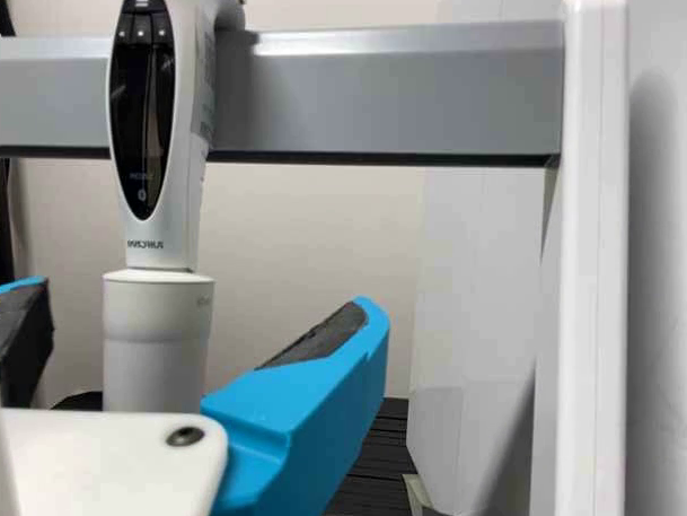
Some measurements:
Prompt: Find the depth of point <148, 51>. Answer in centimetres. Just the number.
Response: 16.7

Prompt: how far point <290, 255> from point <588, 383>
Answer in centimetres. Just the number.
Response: 73.9

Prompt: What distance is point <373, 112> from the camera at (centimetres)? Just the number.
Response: 18.4

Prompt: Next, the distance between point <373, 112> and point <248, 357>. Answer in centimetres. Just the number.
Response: 80.4

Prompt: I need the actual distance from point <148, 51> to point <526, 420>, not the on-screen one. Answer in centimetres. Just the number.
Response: 24.9

